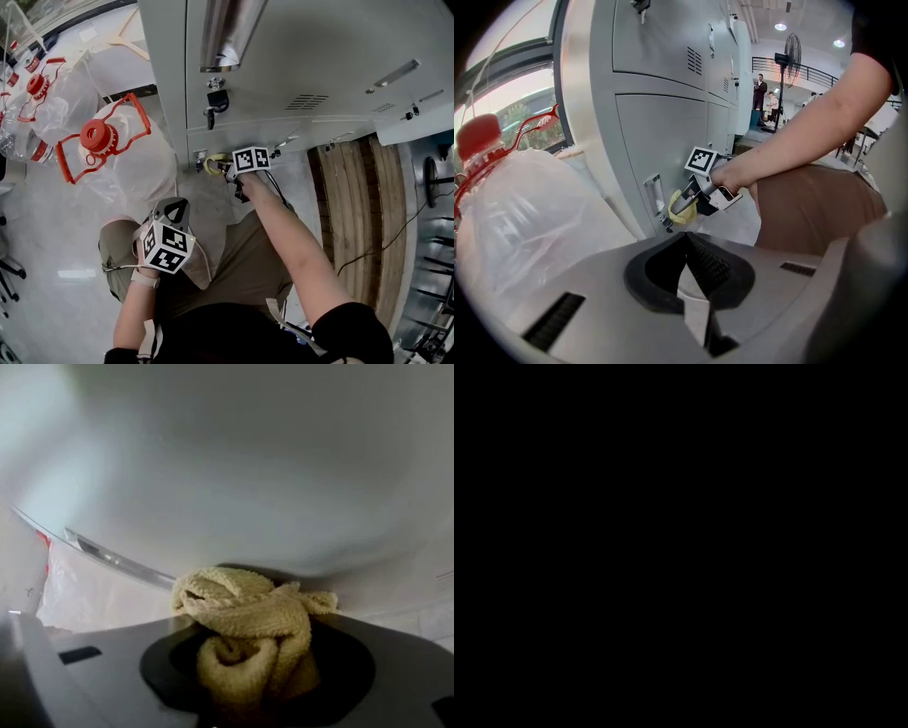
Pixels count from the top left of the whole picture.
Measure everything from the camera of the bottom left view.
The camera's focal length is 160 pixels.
camera range to the bunched yellow cloth at (245, 629):
8 centimeters
camera range to the surface at (210, 568):
9 centimeters
camera range to the surface at (273, 607):
8 centimeters
